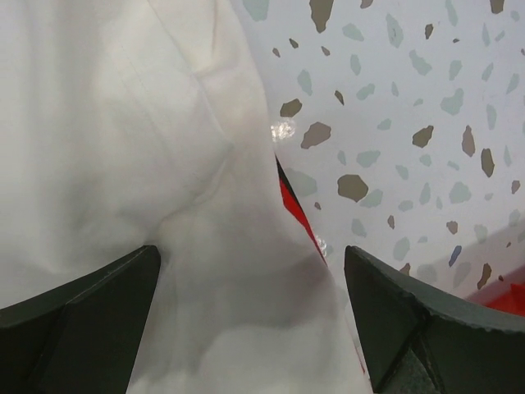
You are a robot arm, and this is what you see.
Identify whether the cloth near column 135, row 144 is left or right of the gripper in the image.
With respect to the fingers, the cloth near column 135, row 144 is located on the left.

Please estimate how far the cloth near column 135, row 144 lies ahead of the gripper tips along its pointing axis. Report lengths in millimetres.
The gripper's remaining advance to be level with the cloth near column 135, row 144 is 34mm.

